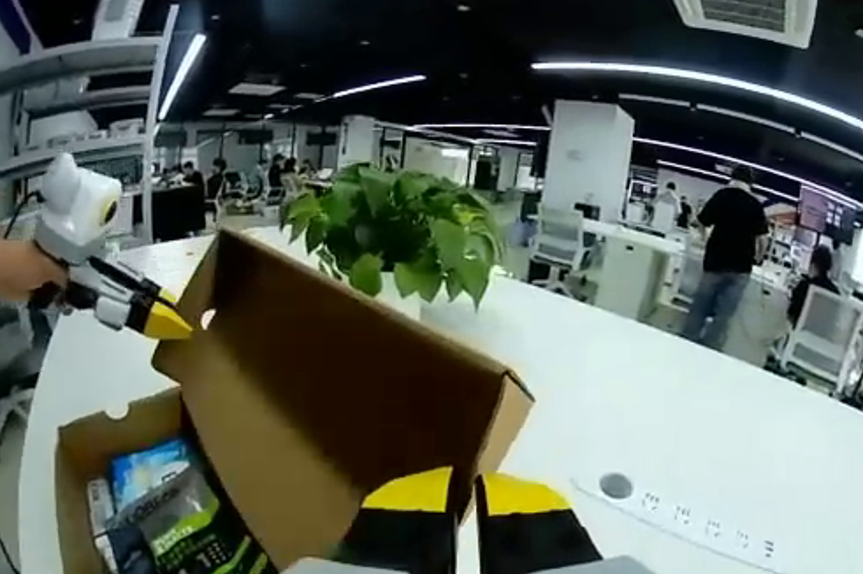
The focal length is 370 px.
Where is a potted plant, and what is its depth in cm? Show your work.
Pixel: (419, 227)
Edges: (386, 273), (402, 172)
Apparent size = √((402 - 386)² + (273 - 172)²) = 102 px
True size ≈ 15.2 cm
Depth = focal length × true size / apparent size = 370 × 15.2 / 102 = 55.1 cm
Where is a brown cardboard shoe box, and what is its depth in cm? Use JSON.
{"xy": [285, 395], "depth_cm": 20.1}
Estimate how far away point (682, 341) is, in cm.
78.2
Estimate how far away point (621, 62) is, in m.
3.069
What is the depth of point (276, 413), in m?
0.200
